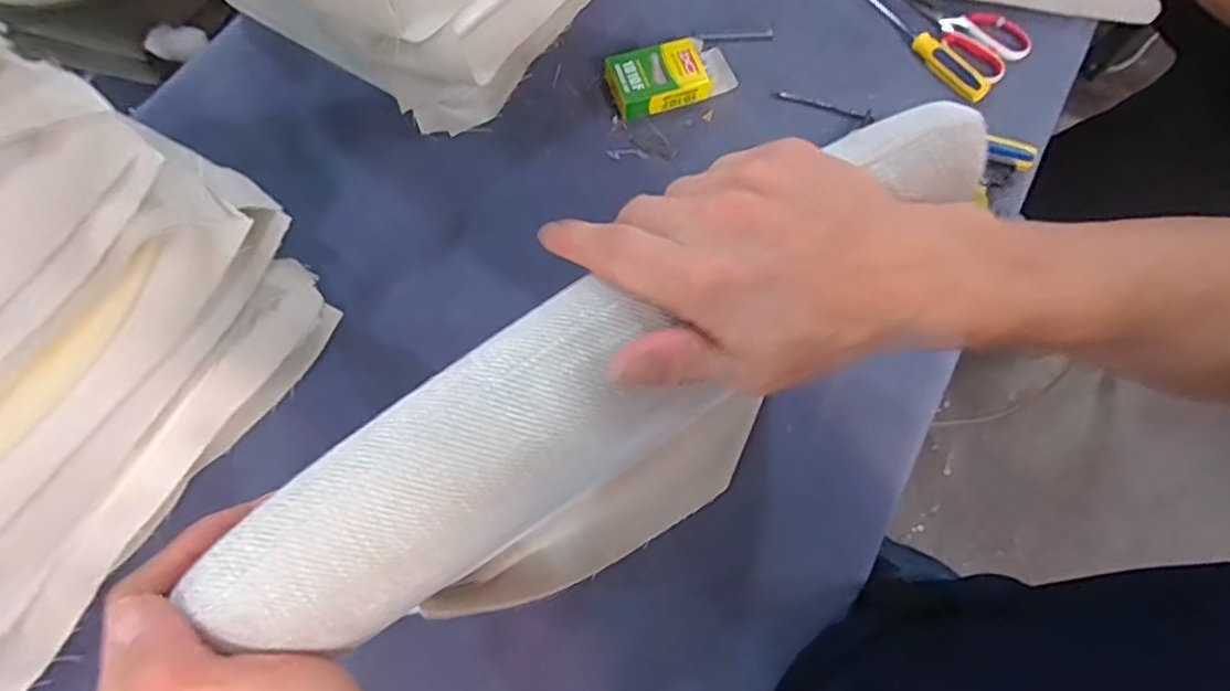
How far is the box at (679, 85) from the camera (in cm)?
78.6
